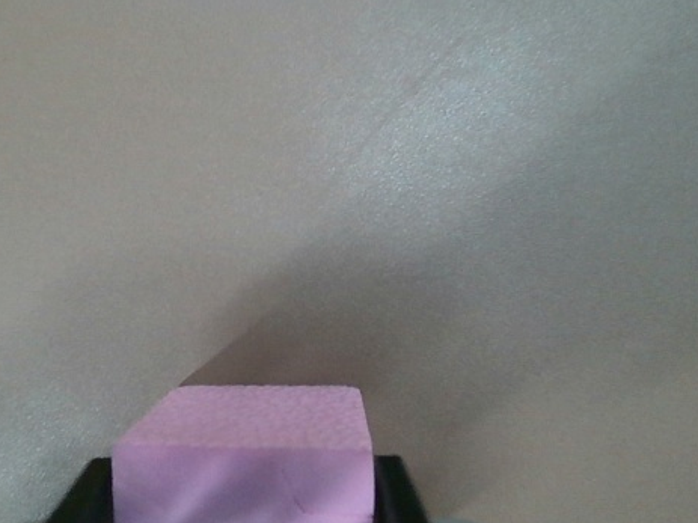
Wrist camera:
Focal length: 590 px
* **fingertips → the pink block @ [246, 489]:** 3.1 cm
